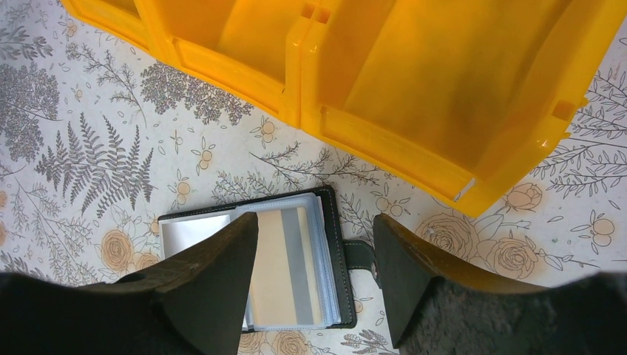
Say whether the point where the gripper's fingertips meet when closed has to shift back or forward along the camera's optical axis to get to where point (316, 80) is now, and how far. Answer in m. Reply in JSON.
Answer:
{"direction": "forward", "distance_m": 0.024}

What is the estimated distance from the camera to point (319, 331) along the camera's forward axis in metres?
0.243

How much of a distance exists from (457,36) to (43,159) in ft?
1.341

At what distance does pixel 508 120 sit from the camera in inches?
7.52

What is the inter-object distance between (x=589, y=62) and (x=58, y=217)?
0.436 meters

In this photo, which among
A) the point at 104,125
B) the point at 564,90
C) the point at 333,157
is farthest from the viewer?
the point at 104,125

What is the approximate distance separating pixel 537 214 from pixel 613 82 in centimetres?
8.8

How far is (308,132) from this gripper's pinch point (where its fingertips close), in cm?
7.8

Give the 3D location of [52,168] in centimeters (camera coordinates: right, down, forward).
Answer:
(-27.5, -1.3, 33.0)

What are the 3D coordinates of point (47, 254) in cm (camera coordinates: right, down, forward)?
(-28.4, 7.8, 33.3)

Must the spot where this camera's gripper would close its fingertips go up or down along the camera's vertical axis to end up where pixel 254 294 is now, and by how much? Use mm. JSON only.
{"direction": "down", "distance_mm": 70}

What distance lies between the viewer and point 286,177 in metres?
0.250

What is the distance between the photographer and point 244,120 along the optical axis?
261 mm

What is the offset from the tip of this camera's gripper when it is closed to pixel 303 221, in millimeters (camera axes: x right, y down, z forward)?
(-9, 11, 84)

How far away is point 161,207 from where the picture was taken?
0.942 feet

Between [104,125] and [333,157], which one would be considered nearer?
[333,157]

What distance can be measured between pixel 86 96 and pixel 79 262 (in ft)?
0.549

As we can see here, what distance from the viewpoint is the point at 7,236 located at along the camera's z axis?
0.354m

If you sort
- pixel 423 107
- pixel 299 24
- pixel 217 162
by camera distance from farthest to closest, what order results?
pixel 217 162 → pixel 423 107 → pixel 299 24

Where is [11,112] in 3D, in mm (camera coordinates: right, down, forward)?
(-336, -76, 349)

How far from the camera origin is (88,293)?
0.042m

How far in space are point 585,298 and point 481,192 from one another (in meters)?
0.141

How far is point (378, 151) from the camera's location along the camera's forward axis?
0.189m

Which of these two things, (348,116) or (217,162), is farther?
(217,162)

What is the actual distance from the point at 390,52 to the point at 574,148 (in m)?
0.130

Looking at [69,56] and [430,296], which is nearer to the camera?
[430,296]

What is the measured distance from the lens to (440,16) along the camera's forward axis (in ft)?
0.702
